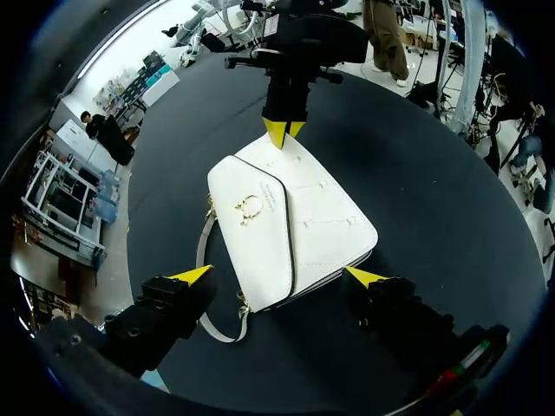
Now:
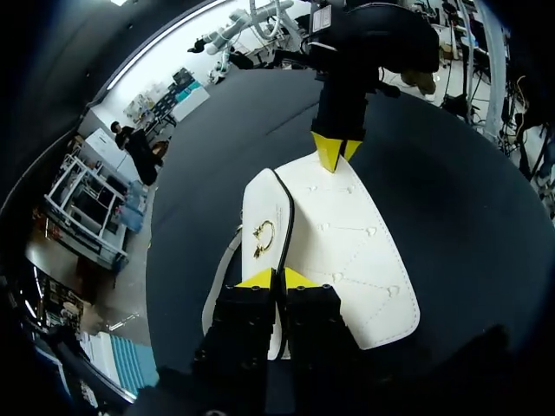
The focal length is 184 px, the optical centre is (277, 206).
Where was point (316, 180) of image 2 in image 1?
[270, 158]
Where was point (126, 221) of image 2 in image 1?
[100, 213]
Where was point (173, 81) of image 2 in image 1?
[143, 65]
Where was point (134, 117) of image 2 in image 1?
[104, 104]
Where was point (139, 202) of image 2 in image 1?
[111, 192]
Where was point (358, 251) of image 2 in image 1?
[303, 214]
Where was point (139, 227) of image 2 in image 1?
[113, 217]
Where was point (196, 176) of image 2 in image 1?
[168, 160]
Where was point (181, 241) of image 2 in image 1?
[157, 221]
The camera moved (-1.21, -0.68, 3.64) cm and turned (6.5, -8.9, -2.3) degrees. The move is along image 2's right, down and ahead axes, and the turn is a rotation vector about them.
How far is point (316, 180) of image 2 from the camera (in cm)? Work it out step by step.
In image 1: (270, 158)
Lens distortion: small
Without the rotation = (270, 158) rotated by (-6.5, 8.9, 2.3) degrees = (300, 180)
Shift in x = 300 - 316 = -16 px
Pixels from centre = 300 - 277 = 23 px
Depth = (focal length * move right - pixels from centre * move ahead) / shift = (184 * (-1.21) - 23 * 3.64) / (-16) = (-222.64 - 83.72) / (-16) = -306.36 / (-16) = 19.1 cm
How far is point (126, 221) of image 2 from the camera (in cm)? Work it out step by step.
In image 1: (100, 213)
Lens distortion: too large to triangulate
Depth by eye ≈ 228.1 cm
